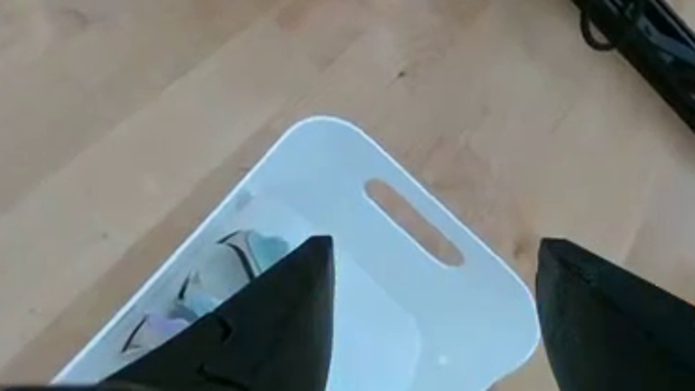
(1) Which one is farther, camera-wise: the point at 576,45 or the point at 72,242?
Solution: point at 576,45
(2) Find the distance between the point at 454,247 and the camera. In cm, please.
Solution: 28.6
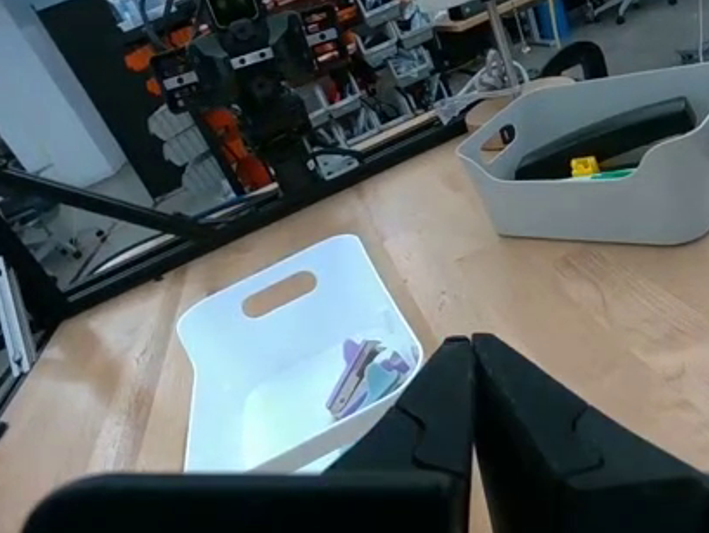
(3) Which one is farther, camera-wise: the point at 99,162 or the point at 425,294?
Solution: point at 99,162
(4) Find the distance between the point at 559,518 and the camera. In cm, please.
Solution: 5.7
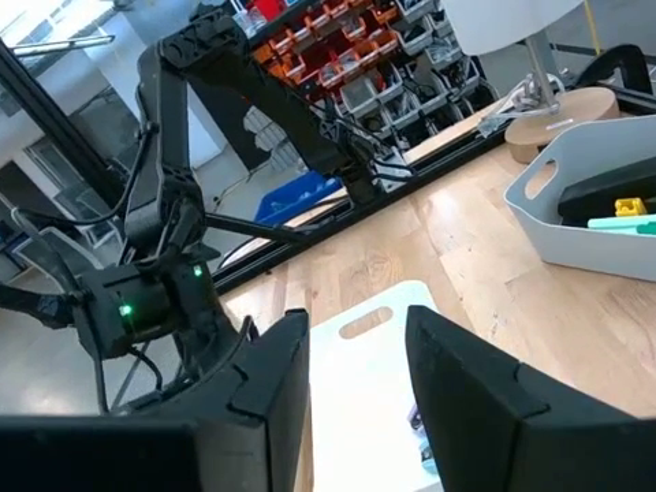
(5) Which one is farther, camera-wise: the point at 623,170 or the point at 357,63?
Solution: point at 357,63
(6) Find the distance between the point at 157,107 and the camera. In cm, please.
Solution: 44.8
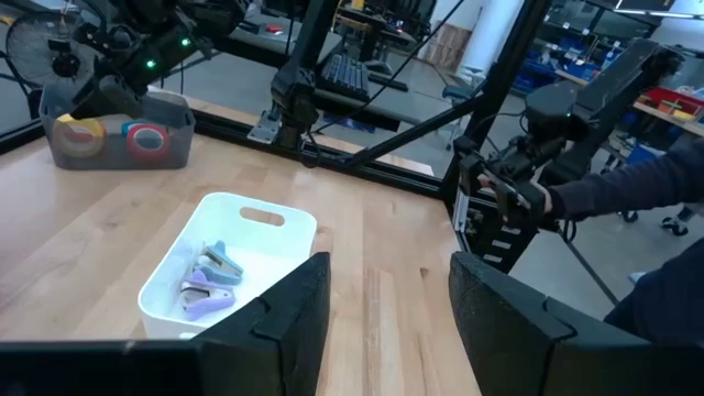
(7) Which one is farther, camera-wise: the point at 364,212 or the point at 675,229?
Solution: point at 675,229
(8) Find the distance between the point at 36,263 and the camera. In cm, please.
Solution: 37.7
